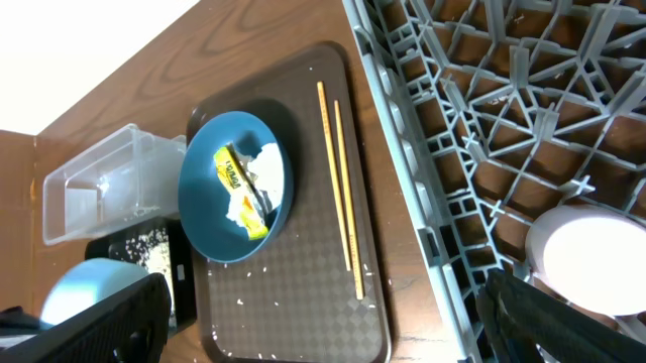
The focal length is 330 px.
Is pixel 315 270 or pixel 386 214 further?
pixel 315 270

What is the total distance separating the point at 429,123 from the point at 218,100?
0.336 meters

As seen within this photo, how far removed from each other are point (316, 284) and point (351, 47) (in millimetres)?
299

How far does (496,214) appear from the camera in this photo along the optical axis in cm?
30.0

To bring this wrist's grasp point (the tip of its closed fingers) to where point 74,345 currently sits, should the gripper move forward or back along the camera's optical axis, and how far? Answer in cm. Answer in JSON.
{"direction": "back", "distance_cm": 3.4}

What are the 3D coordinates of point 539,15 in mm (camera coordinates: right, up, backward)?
(205, 154, -303)

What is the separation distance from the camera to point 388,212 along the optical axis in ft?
1.200

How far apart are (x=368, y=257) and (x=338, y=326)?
9.1 cm

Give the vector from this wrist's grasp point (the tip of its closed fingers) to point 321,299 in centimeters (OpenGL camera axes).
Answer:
(0.2, -11.1, -30.2)

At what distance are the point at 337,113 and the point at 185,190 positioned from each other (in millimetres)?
256

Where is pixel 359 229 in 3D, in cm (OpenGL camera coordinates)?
(4.6, -5.7, -37.8)

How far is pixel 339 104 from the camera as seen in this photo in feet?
1.339

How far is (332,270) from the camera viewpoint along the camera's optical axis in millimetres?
393

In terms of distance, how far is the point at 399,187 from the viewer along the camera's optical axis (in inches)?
14.24

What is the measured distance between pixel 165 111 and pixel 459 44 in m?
0.510

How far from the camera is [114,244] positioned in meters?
0.647

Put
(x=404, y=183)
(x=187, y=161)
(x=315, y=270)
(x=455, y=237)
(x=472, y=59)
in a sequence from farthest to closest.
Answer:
(x=187, y=161)
(x=315, y=270)
(x=472, y=59)
(x=455, y=237)
(x=404, y=183)

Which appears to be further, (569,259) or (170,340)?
(170,340)

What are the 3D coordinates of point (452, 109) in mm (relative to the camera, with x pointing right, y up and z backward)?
(131, 70, -324)

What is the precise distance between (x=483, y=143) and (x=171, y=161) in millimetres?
442

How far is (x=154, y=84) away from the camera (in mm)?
634

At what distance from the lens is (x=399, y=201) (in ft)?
1.182

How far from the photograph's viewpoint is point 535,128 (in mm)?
281

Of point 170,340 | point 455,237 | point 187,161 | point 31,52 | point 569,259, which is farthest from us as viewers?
point 31,52

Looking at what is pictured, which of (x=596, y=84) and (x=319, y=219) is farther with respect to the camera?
(x=319, y=219)

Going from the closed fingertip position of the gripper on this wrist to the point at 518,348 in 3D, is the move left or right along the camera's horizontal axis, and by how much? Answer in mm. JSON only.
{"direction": "right", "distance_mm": 50}

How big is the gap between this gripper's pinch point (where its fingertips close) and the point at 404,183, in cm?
18.2
